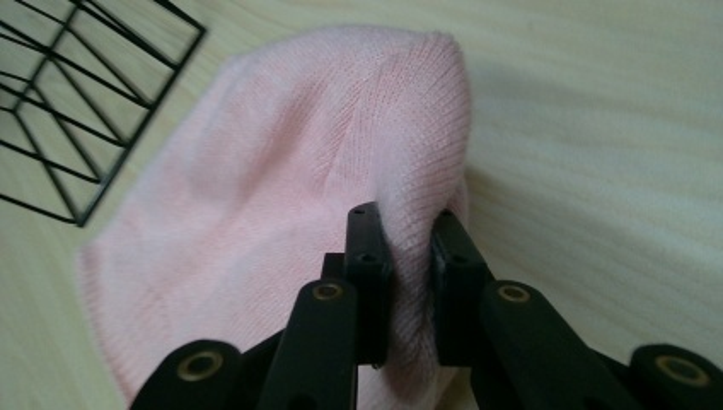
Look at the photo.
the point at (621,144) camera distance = 0.133 m.
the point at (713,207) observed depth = 0.119 m.
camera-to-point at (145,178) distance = 0.235 m.
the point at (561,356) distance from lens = 0.054 m.
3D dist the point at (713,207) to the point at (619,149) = 0.032 m.
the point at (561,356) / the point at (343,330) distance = 0.033 m.
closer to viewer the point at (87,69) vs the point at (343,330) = The point at (343,330).
